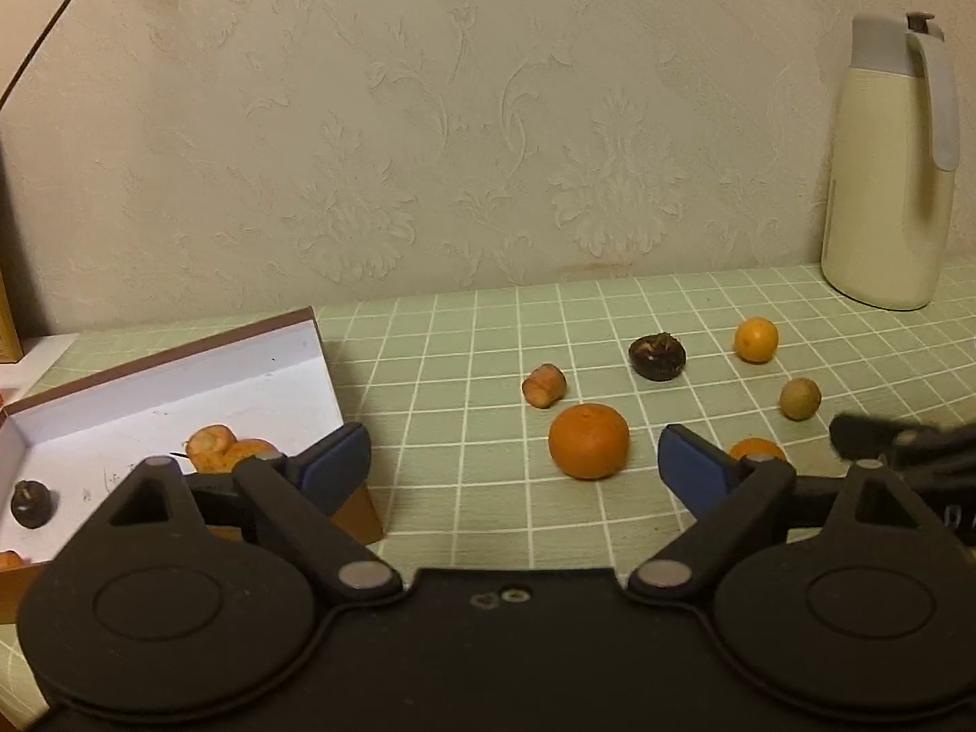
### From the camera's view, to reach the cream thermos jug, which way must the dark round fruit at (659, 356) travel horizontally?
Right

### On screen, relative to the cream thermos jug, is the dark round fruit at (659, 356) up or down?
Down

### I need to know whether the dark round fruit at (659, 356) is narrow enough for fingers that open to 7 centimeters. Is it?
Yes

